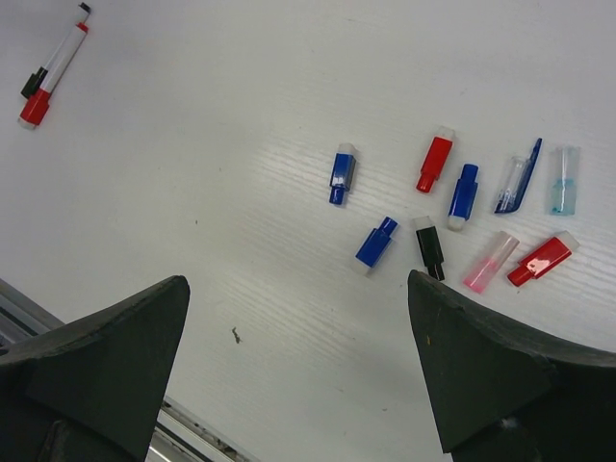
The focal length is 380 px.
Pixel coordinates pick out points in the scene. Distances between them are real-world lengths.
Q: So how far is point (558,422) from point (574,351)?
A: Approximately 1.8 cm.
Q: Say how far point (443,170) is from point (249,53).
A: Approximately 17.2 cm.
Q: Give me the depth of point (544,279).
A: Approximately 21.8 cm.
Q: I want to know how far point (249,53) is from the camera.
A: Approximately 29.2 cm.
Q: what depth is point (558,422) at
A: Approximately 5.9 cm.
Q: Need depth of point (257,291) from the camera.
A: Approximately 27.5 cm.
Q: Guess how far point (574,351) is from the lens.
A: Approximately 7.1 cm.
